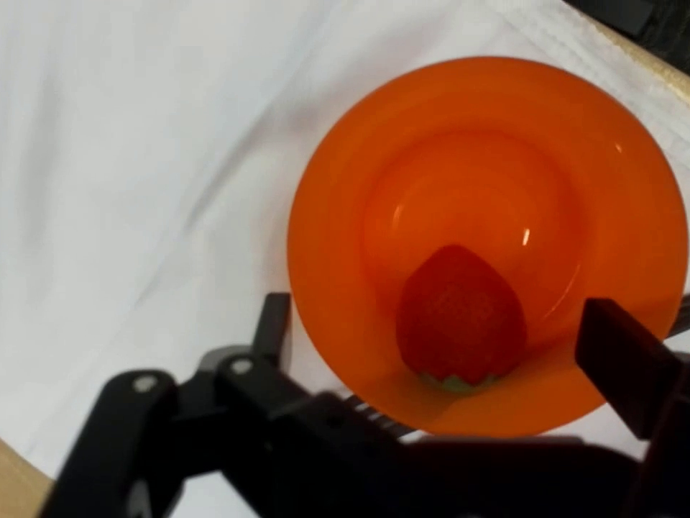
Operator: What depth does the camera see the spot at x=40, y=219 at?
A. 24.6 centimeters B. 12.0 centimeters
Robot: A. 24.6 centimeters
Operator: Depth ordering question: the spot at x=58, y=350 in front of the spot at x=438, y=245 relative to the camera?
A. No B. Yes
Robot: A. No
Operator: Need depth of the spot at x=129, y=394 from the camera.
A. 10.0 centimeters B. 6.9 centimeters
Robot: A. 10.0 centimeters
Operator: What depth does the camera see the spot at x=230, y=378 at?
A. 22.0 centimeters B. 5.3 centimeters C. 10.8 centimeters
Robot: C. 10.8 centimeters
